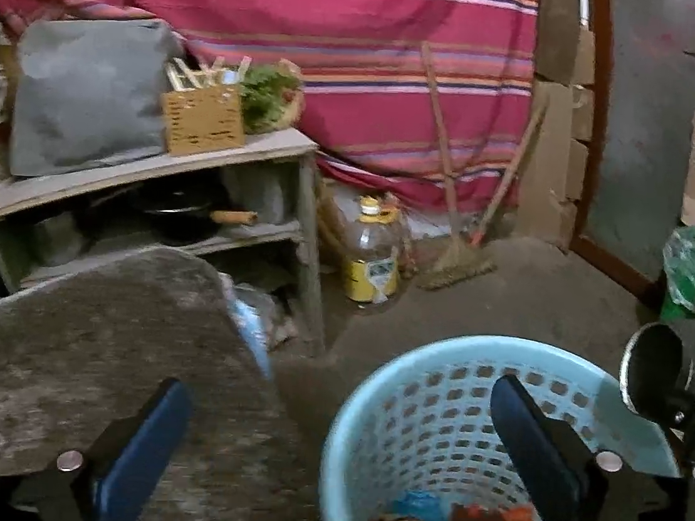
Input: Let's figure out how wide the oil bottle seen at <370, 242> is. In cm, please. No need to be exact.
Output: 15
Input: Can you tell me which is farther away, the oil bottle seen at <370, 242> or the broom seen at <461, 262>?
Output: broom
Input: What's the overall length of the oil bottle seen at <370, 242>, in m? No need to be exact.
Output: 0.32
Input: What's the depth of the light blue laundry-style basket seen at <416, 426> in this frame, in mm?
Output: 315
